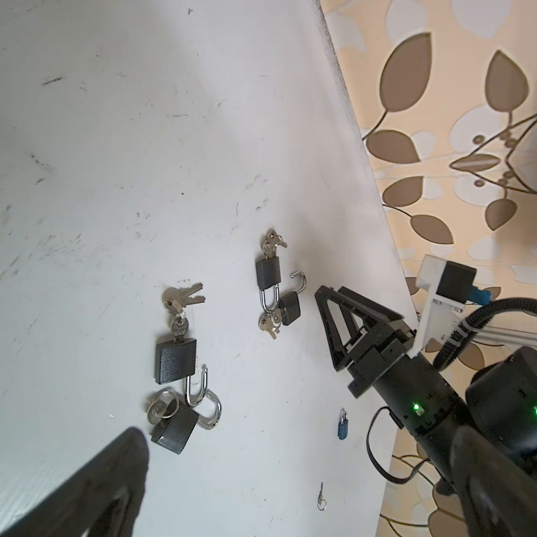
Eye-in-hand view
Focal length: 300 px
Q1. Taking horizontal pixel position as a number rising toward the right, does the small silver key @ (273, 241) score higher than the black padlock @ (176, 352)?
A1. Yes

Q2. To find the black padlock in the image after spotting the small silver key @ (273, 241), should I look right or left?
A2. Left

